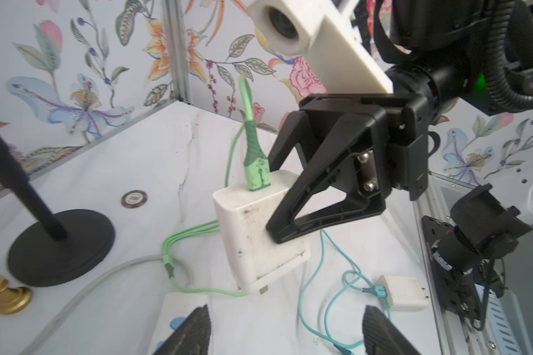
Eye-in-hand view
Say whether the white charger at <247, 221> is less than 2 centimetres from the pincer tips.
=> no
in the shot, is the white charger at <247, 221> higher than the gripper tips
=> yes
